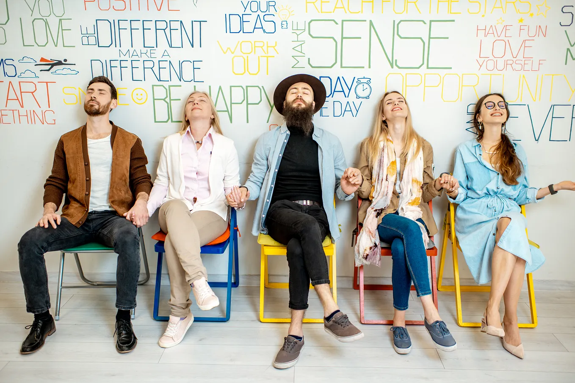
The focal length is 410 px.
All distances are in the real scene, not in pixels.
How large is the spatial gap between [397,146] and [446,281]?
1.13 metres

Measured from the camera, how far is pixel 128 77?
288 centimetres

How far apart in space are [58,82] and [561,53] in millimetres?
3462

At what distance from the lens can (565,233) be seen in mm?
2975

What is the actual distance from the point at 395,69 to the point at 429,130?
49cm

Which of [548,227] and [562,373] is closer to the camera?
[562,373]

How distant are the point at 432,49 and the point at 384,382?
83.6 inches

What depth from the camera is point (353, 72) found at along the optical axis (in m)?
2.83

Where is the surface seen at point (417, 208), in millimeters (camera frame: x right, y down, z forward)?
(833, 110, 2625)

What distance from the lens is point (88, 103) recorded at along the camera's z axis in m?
2.69

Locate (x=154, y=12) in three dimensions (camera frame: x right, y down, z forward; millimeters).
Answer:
(-902, -1219, 2791)

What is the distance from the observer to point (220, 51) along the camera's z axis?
283 centimetres

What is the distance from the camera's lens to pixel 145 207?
257 centimetres

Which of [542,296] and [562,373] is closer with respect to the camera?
[562,373]

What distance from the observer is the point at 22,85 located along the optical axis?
2.90m

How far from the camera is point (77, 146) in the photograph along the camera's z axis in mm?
2672

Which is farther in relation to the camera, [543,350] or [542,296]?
[542,296]

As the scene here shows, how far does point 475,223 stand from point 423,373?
101 cm

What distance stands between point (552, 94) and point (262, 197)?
210 cm

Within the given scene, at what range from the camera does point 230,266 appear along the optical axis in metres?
2.59

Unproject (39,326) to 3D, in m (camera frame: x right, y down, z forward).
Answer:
(-1.40, 0.76, 2.31)
